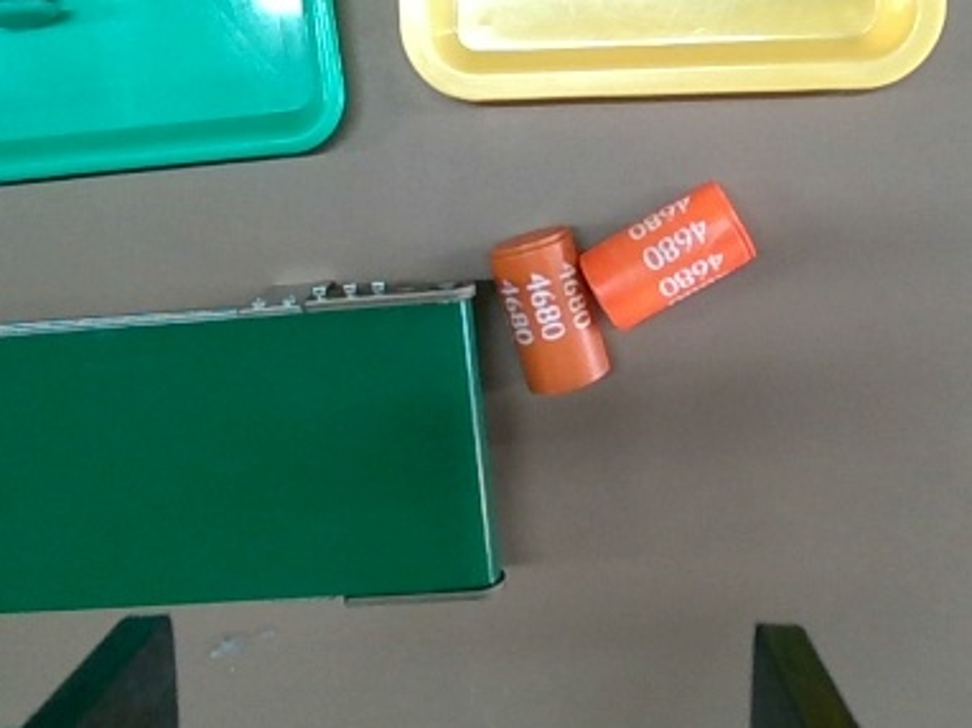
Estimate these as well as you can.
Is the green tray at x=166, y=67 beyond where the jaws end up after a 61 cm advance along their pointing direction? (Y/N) N
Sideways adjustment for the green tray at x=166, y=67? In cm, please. Left 18 cm
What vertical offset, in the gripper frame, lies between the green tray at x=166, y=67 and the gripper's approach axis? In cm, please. Up 14 cm
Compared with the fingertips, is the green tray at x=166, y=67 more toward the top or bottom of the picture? Top
